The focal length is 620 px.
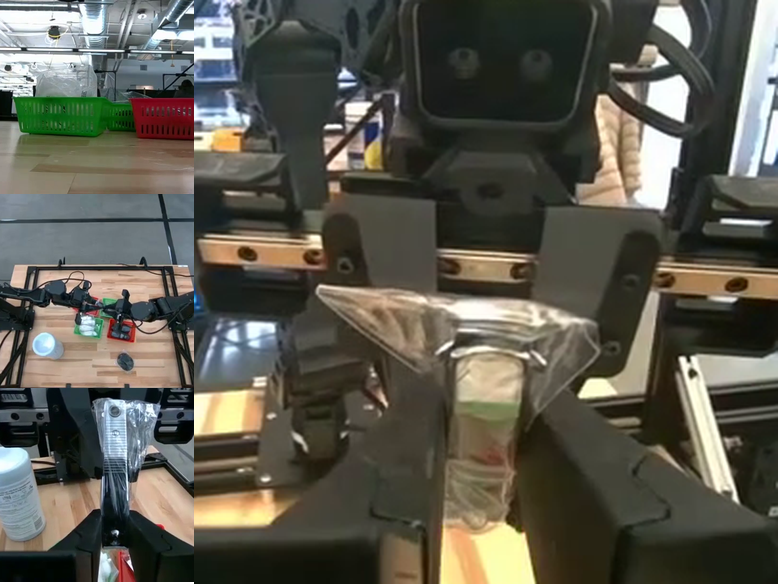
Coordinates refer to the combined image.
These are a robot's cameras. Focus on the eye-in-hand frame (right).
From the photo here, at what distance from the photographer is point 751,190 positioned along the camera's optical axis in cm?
17.2

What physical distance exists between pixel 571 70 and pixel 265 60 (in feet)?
1.216

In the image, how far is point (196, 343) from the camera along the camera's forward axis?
2.106m

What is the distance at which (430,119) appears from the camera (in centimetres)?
17.4

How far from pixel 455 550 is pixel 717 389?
39.1cm

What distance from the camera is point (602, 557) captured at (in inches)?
2.60

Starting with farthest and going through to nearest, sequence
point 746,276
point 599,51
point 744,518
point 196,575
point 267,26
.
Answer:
point 267,26 → point 746,276 → point 599,51 → point 744,518 → point 196,575

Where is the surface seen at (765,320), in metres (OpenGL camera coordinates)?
(0.083, -0.009, -0.193)

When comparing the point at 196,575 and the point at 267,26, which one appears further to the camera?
the point at 267,26

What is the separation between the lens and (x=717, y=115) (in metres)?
0.557

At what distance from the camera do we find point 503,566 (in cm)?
52.1

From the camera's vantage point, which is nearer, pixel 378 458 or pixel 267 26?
pixel 378 458

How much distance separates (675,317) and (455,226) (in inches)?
2.95

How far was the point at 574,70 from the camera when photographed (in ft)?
0.533

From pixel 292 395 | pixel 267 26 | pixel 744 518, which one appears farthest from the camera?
pixel 292 395

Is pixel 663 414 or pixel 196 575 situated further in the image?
pixel 663 414

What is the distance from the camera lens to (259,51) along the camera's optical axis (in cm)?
45.1

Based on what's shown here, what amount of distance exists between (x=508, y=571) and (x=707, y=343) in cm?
38.6

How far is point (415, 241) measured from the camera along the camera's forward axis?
0.515 ft

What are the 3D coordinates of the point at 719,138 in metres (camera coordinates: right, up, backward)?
(0.204, 0.135, -0.564)

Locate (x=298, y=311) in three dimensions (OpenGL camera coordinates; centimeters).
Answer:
(-6.2, -0.6, -19.9)

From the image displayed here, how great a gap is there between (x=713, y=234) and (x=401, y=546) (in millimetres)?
155

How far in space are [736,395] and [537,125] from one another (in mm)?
658
